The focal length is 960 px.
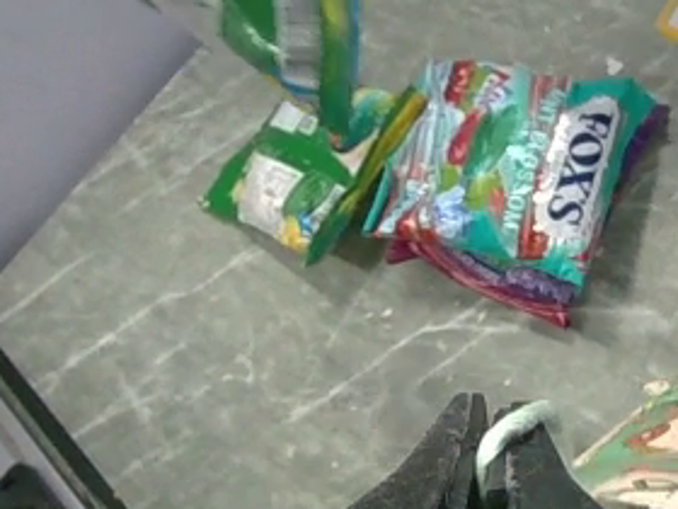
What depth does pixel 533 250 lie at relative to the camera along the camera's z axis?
0.53 meters

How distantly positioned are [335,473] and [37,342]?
28.8 cm

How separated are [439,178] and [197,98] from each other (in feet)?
0.96

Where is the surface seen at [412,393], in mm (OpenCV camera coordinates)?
(46, 87, 592)

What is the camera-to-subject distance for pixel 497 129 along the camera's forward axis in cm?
55.8

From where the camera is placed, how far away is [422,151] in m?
0.60

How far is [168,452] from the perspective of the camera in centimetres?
66.7

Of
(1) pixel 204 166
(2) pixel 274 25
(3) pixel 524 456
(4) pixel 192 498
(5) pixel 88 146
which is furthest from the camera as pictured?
(5) pixel 88 146

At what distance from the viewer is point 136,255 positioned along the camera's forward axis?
75.7 centimetres

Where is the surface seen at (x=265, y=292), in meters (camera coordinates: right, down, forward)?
(-0.049, 0.027, 0.683)

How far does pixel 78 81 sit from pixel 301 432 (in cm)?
36.0

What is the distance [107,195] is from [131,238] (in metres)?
0.05

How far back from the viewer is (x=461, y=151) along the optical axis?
57.1cm

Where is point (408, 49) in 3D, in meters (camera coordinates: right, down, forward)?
(0.052, -0.150, 0.712)

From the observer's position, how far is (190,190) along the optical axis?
0.76 m

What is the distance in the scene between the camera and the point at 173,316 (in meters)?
0.71

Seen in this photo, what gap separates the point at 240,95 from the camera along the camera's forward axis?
30.49 inches

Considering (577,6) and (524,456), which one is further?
(577,6)

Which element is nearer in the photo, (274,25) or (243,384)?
(274,25)

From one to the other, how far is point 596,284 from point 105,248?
1.293 feet

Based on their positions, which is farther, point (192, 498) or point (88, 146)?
point (88, 146)

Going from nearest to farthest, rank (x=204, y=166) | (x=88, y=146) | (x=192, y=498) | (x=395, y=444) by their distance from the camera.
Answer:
(x=395, y=444)
(x=192, y=498)
(x=204, y=166)
(x=88, y=146)

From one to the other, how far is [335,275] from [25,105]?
0.983 feet
